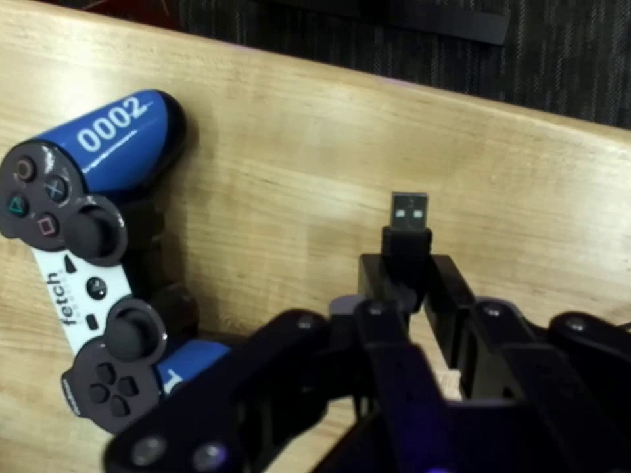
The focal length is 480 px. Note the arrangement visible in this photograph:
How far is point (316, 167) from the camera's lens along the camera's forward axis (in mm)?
234

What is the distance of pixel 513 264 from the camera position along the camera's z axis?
229 mm

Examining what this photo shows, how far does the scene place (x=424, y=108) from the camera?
22.4 cm

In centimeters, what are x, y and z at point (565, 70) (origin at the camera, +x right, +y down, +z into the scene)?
(57.4, -38.1, 110.0)

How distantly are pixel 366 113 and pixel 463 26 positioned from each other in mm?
1000

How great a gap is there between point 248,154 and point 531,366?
17.4cm

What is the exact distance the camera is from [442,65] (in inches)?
44.49

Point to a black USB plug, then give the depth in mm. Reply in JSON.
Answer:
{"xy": [409, 213], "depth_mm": 166}

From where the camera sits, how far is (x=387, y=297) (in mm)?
135

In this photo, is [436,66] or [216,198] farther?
[436,66]

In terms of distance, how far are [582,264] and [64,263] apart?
235 millimetres

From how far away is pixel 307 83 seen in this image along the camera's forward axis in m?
0.229

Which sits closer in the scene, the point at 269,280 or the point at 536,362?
the point at 536,362

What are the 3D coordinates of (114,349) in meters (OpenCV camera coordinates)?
(-0.083, 0.046, 0.200)

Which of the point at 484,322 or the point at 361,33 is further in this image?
the point at 361,33

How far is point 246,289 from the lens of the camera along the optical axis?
248mm

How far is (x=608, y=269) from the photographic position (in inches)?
8.83
